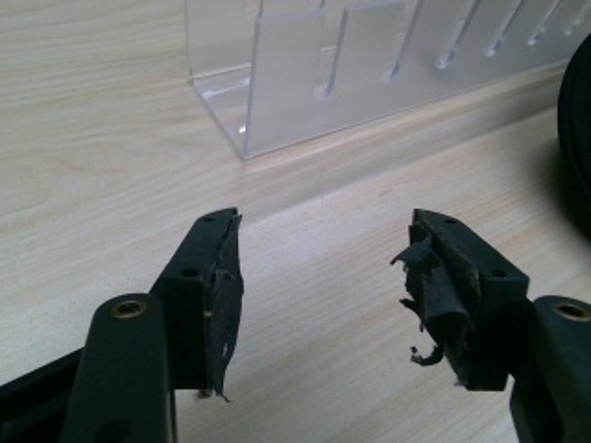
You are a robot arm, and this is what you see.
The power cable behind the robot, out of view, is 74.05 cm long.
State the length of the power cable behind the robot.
The power cable is 74.05 cm long.
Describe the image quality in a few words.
Slightly soft and grainy, dim lighting
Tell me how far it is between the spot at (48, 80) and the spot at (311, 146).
0.135 m
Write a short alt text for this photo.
Open black gripper with torn finger pads
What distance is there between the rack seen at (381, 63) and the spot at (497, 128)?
0.101 m
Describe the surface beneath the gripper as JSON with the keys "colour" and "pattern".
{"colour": "light beige", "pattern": "wood grain"}
